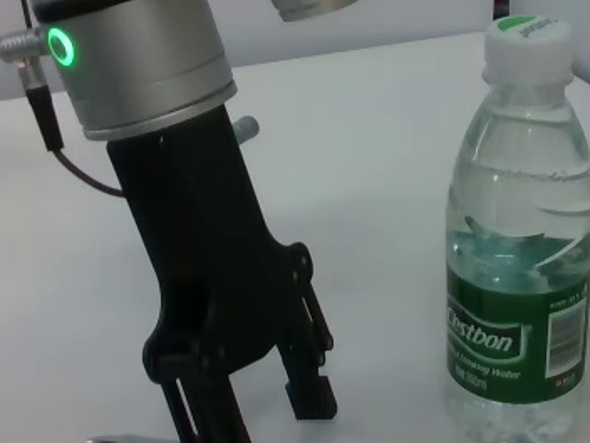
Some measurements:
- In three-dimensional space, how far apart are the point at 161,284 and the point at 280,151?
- I'd say 0.362 metres.
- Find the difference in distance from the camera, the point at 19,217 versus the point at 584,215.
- I'd say 0.282 metres.
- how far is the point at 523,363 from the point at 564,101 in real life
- Roughly 0.105 metres.
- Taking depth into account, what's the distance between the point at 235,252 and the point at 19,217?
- Somewhere around 0.328 metres.
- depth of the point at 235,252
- Close to 0.369 metres.
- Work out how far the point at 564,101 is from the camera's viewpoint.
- Approximately 0.371 metres.
